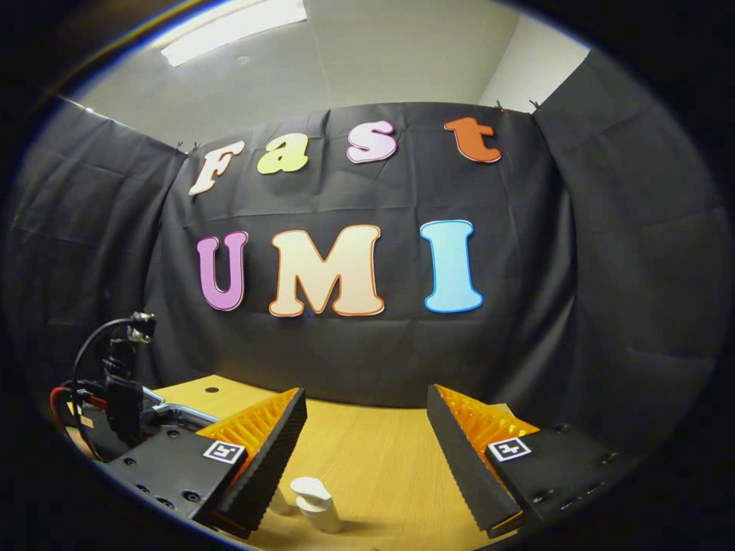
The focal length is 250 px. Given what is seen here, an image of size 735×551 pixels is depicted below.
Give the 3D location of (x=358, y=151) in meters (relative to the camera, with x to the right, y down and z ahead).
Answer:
(-0.033, -0.531, 0.813)

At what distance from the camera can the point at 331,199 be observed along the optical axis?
0.791 m

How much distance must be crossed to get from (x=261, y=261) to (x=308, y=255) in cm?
17.7

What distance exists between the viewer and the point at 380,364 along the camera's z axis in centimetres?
67.6

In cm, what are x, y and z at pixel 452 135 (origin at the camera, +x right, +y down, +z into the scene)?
(32.7, -61.7, 75.9)

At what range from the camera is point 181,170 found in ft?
3.230

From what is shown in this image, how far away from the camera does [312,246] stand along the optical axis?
759mm

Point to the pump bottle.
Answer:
(316, 501)

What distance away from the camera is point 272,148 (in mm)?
887

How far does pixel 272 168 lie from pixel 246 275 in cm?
50.4

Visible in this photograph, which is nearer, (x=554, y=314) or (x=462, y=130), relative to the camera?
(x=554, y=314)

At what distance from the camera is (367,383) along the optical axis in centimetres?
68.0

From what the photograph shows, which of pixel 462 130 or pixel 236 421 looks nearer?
pixel 236 421

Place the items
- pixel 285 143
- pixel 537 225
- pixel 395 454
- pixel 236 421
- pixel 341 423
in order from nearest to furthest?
pixel 236 421 → pixel 395 454 → pixel 341 423 → pixel 537 225 → pixel 285 143

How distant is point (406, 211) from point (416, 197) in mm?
68

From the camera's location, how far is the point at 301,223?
783mm

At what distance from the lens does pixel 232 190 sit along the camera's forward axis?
2.845 ft

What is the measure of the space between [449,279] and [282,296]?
0.515m
